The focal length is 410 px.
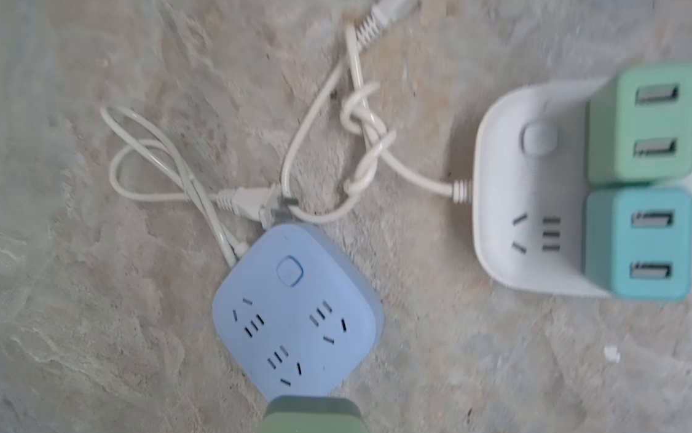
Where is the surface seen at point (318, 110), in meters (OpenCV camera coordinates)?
(-0.022, -0.066, 0.279)

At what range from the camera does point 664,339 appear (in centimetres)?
23.4

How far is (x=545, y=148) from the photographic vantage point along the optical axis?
22.0 cm

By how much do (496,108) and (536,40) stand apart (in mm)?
54

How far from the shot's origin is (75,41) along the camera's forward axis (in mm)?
350

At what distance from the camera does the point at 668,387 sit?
0.23 metres

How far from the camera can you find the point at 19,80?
1.221 feet

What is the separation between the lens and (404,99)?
0.27 meters

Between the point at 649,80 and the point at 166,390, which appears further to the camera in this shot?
the point at 166,390

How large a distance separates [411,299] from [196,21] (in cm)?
25.1

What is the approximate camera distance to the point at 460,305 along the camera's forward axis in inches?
10.29

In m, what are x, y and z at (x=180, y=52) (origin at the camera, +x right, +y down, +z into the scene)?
(-0.133, -0.120, 0.317)

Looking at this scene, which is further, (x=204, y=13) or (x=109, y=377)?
(x=109, y=377)

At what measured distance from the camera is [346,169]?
0.28 m

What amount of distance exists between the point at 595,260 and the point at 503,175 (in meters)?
0.06

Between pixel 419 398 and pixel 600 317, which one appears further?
pixel 419 398

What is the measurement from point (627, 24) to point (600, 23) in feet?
0.04

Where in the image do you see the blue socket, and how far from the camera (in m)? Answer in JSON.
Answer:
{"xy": [297, 321], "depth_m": 0.261}
